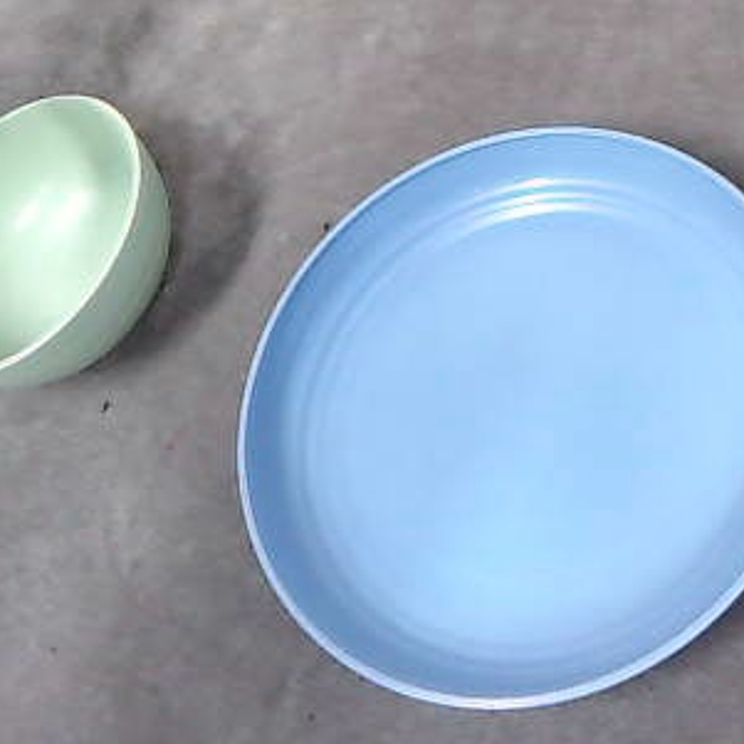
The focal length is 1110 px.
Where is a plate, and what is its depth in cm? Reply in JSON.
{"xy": [535, 411], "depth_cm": 37.7}
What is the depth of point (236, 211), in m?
0.49
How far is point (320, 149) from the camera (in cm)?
48.1
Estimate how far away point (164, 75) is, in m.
0.55
